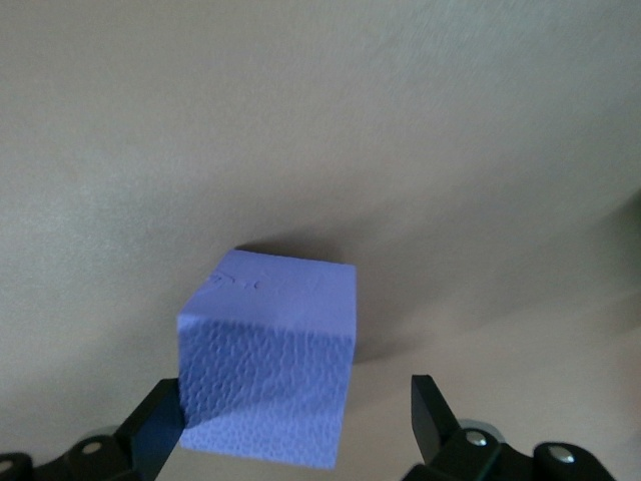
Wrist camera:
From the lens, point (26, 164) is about 17.5 centimeters away.
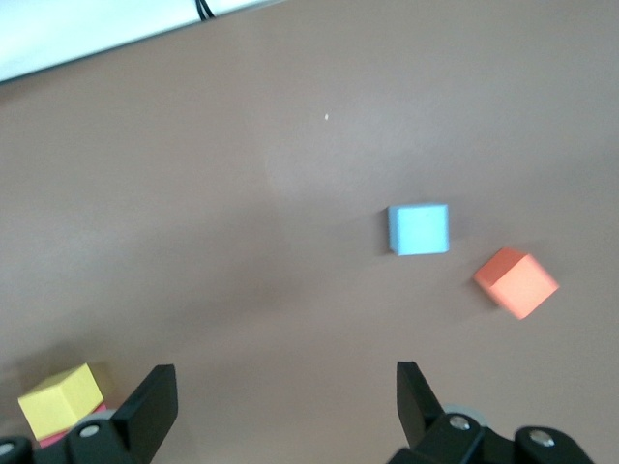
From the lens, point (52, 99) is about 49.9 centimeters away.
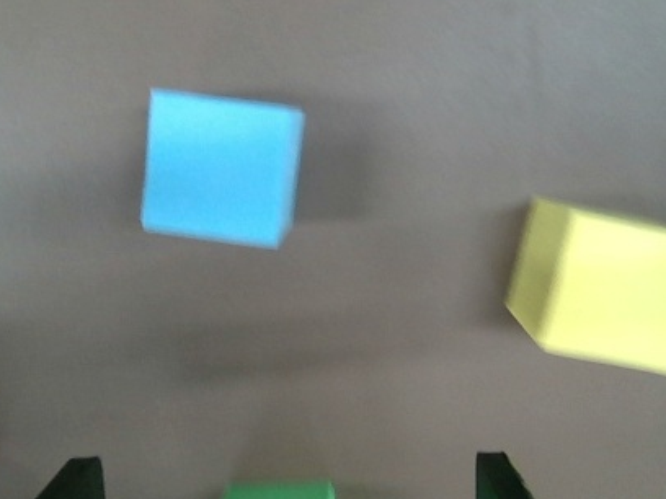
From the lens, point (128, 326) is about 34.6 centimeters away.
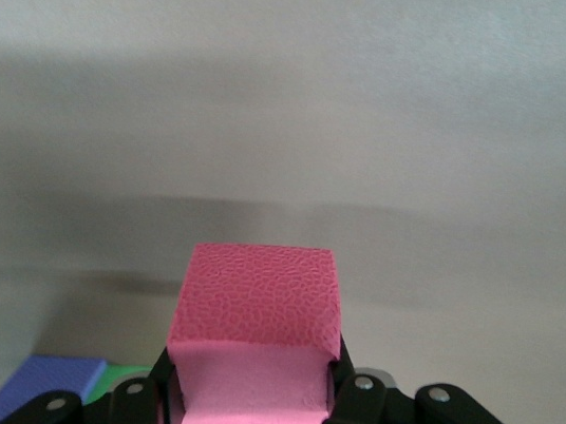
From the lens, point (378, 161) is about 25.1 centimeters away.
